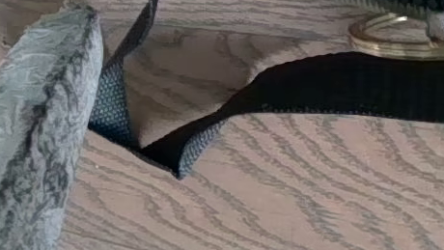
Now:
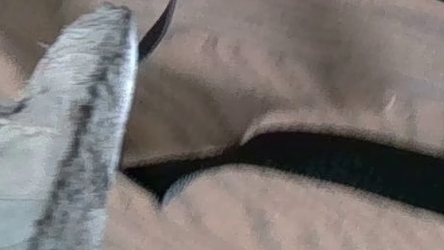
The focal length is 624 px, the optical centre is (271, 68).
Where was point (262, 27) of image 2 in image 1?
[269, 15]
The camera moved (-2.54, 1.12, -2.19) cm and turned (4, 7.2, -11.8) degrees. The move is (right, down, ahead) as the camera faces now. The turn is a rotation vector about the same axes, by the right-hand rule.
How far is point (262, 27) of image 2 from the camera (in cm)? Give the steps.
Same point in image 1: (269, 15)
Lens distortion: small
With the camera's turn undone = (269, 15) rotated by (-4, -7.2, 11.8) degrees = (197, 51)
Disparity in x = 197 - 262 = -65 px
Pixels from centre = 197 - 271 = -74 px
Depth = (focal length · move right - pixels from centre · move ahead) / disparity = (624 · (-2.54) - (-74) · (-2.19)) / (-65) = (-1584.96 - 162.06) / (-65) = -1747.02 / (-65) = 26.9 cm
